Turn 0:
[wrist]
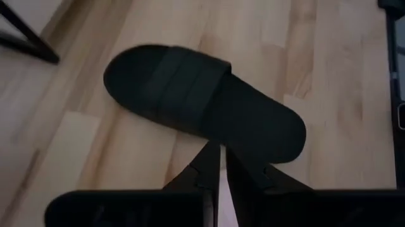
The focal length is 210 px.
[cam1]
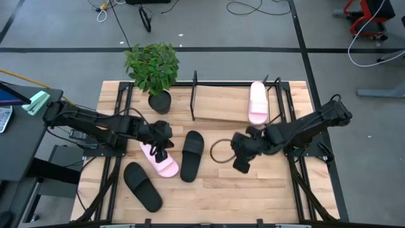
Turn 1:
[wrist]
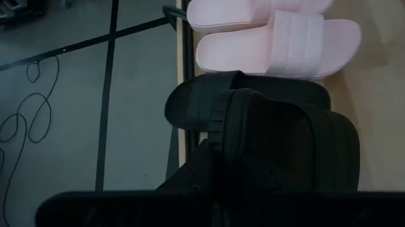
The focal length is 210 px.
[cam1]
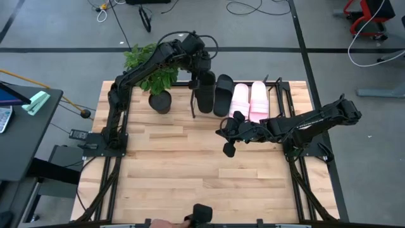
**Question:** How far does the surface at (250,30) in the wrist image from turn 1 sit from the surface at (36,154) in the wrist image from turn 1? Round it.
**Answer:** 76 inches

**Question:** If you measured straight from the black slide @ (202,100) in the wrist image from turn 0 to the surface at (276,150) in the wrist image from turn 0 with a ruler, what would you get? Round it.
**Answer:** 4 inches

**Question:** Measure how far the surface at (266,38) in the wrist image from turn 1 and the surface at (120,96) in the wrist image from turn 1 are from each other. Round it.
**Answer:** 54 inches

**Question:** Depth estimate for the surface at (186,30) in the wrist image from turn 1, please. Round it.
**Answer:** 18 inches

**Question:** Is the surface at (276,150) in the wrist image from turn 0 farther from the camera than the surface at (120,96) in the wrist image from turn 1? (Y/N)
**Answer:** N

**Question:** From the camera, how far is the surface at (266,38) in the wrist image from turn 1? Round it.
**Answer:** 12 inches

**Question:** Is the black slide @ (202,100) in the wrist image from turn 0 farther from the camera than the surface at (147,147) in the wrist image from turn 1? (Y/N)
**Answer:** N

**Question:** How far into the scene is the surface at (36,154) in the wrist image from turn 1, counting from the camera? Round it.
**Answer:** 63 inches

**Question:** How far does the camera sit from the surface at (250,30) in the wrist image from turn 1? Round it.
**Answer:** 13 inches

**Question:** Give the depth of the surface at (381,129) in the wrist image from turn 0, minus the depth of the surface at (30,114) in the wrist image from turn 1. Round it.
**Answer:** -55 inches

